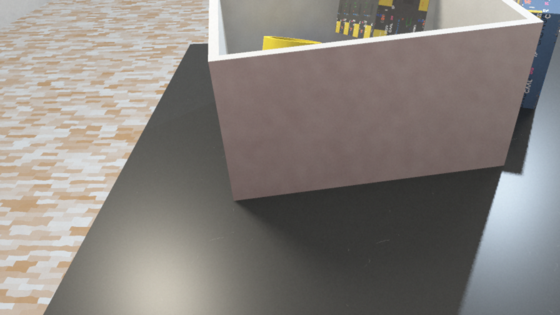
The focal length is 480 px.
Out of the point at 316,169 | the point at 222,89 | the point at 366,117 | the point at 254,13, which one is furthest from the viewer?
the point at 254,13

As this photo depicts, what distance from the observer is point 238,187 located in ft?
2.194

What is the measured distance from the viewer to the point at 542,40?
0.737 metres

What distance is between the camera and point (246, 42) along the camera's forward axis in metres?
0.844

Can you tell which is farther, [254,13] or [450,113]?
[254,13]

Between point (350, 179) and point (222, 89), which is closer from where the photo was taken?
point (222, 89)

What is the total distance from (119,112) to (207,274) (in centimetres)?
218.9

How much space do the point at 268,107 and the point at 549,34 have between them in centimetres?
46.5

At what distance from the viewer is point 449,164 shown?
0.687 m

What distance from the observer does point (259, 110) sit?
59.6 cm

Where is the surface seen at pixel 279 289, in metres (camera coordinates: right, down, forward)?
(0.000, 0.154, 0.557)

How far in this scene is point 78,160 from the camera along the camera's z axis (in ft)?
7.419

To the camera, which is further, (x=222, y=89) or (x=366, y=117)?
(x=366, y=117)

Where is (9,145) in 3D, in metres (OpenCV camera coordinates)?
(-1.372, -0.059, 2.407)

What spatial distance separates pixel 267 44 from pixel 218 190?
0.781 feet

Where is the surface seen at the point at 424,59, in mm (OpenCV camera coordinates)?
(176, -119, 578)

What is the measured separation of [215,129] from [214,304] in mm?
360

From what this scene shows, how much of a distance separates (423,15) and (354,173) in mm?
230

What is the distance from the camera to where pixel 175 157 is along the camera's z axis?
0.775 metres

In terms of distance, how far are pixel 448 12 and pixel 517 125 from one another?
0.217 meters

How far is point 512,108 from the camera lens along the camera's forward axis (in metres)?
0.638

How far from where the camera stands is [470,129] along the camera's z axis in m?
0.652

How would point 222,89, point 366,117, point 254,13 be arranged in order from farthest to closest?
1. point 254,13
2. point 366,117
3. point 222,89
